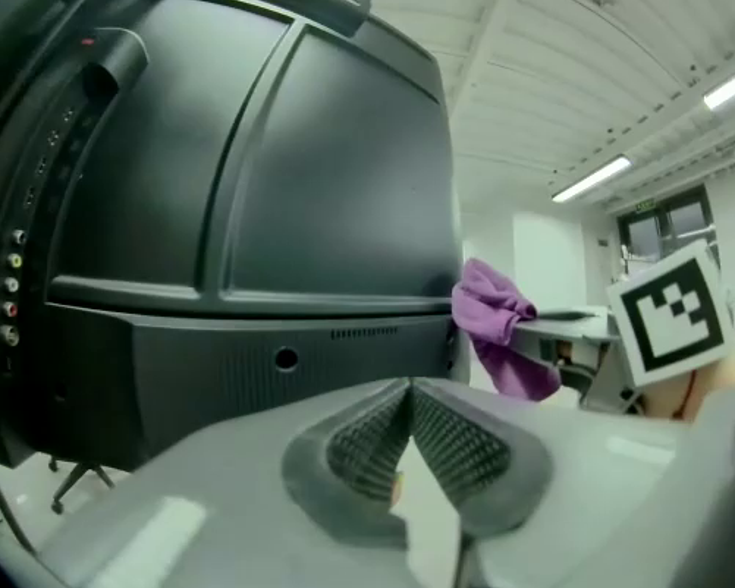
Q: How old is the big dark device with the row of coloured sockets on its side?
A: The photo can't show how old it is.
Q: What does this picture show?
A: A gripper's view of a room with the dark back of what looks like a television, a purple cloth to its right, a black and white square marker, and ceiling lights above.
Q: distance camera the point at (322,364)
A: about 14.4 centimetres
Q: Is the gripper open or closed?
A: It looks closed, with its tips together.
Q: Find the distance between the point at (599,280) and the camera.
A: about 252.0 centimetres
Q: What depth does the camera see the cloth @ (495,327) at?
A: about 19.1 centimetres
